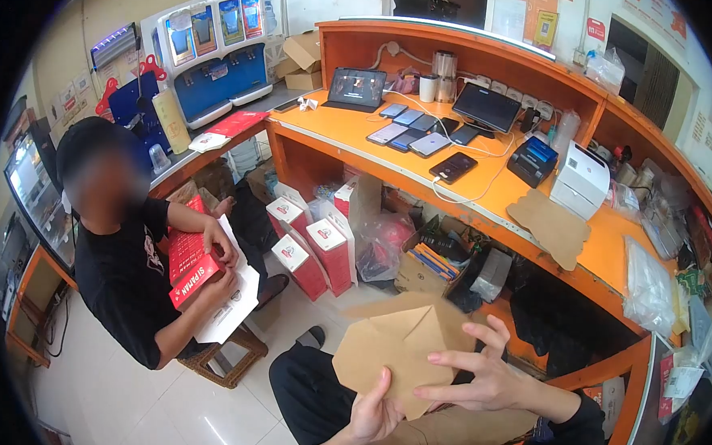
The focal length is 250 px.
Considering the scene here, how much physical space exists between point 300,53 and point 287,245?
1030 mm

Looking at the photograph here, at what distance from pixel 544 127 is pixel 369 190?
3.024ft

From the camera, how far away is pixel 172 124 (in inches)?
33.53

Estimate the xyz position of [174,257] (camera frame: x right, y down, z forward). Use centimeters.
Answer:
(-59.1, 10.4, 64.0)

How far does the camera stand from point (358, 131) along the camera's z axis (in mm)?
857

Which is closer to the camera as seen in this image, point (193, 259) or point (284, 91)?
point (193, 259)

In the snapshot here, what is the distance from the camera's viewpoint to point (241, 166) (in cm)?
226.3

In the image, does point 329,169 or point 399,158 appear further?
point 329,169

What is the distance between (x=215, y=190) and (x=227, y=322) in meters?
1.401

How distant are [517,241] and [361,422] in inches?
22.95

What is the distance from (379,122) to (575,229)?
2.587ft

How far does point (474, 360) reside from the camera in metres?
0.161

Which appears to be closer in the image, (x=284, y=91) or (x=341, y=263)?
(x=341, y=263)

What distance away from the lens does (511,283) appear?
44.20 inches

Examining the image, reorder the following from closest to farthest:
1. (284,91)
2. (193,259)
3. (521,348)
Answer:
(193,259) < (521,348) < (284,91)

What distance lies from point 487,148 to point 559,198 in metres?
0.324

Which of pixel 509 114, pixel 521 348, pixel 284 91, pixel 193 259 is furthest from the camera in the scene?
pixel 284 91

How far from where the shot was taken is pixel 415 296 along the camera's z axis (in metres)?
1.030

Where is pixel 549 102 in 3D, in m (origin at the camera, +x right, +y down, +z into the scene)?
(0.866, -0.566, 0.776)

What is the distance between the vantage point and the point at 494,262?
3.676ft

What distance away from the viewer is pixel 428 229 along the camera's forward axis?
116.0 centimetres

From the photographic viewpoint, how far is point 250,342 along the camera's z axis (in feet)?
3.403

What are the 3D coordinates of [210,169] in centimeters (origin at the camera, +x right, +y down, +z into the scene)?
(-110.5, -41.2, 162.2)
